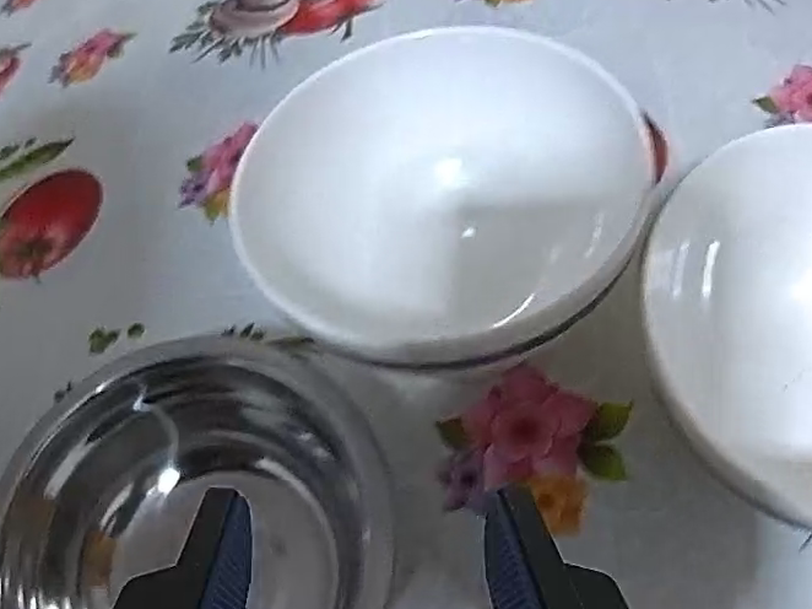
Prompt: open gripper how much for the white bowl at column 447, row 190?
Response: around 10.9 centimeters

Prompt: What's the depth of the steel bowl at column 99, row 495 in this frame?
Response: around 22.0 centimeters

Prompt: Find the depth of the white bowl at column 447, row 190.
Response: around 22.6 centimeters

